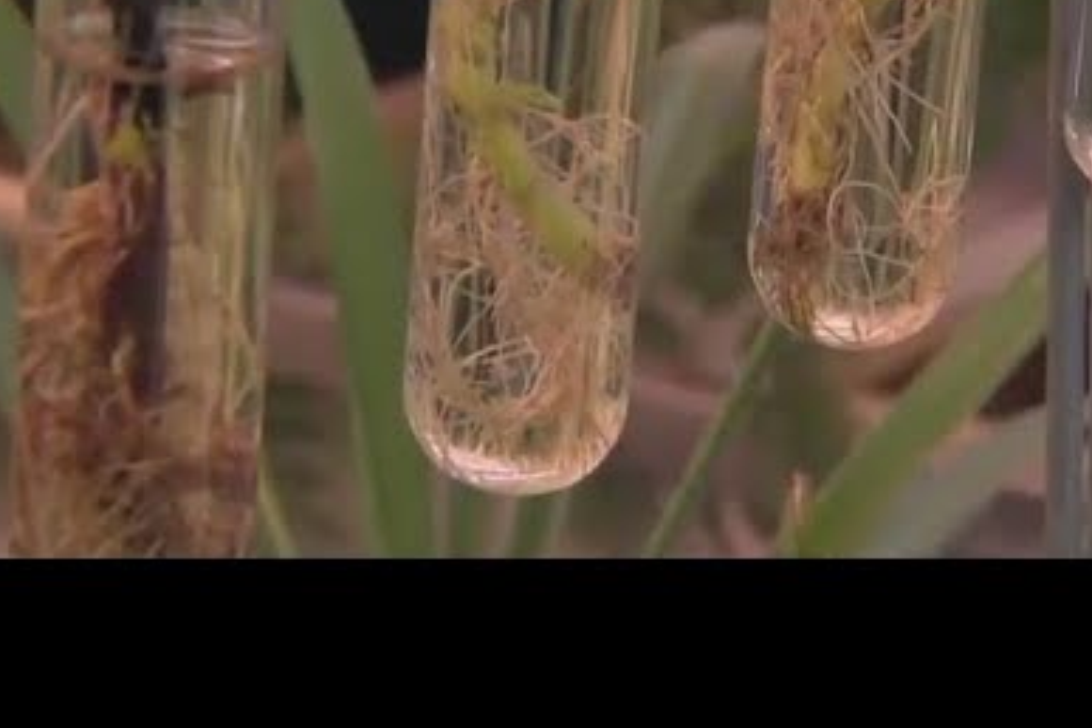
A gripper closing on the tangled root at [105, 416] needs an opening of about 2.4 cm.
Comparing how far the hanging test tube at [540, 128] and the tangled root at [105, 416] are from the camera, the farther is the hanging test tube.
